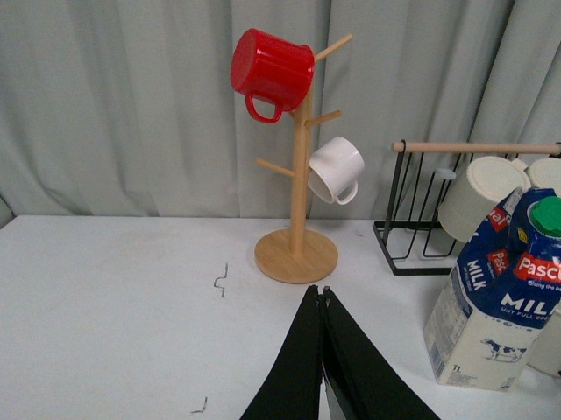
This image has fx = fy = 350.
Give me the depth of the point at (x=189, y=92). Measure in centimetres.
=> Depth: 48.2cm.
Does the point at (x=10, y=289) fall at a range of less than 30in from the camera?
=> Yes
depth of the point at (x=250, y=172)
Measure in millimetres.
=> Roughly 556mm.
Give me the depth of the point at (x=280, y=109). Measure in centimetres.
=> I'd estimate 39.2cm.
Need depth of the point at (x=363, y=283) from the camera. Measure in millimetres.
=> Looks like 490mm.
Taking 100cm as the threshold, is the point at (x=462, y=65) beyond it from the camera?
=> No
